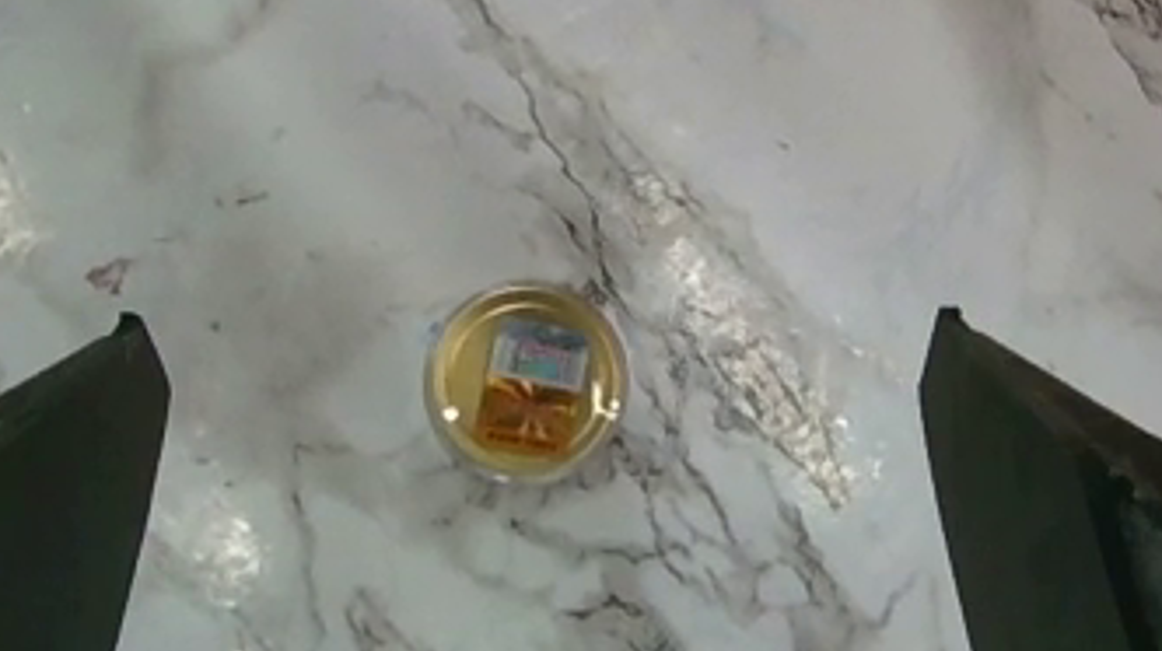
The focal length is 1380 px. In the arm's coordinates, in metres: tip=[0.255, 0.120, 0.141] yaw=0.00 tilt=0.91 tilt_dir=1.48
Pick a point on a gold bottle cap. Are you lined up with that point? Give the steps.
Gold bottle cap: at (526, 383)
Going straight down, the gripper lands at: (497, 315)
Offset right in the image ≈ 0.005 m
Offset up in the image ≈ -0.013 m
Image right, in the arm's axes = (cos(yaw), sin(yaw)) = (cos(0.00), sin(0.00)) = (1.000, 0.000)
Image up, in the arm's axes = (-sin(yaw), cos(yaw)) = (0.000, 1.000)
Move = offset right × image right + offset up × image up = 0.005 × (1.000, 0.000) + (-0.013) × (0.000, 1.000) = (0.005, -0.013) m
New position = tip + move = (0.255, 0.120) + (0.005, -0.013) = (0.260, 0.107) m
Distance to move = √(0.005² + (-0.013)²) = 0.014 m
Lined up (within 0.02 m)? 0.014 < 0.02, so yes
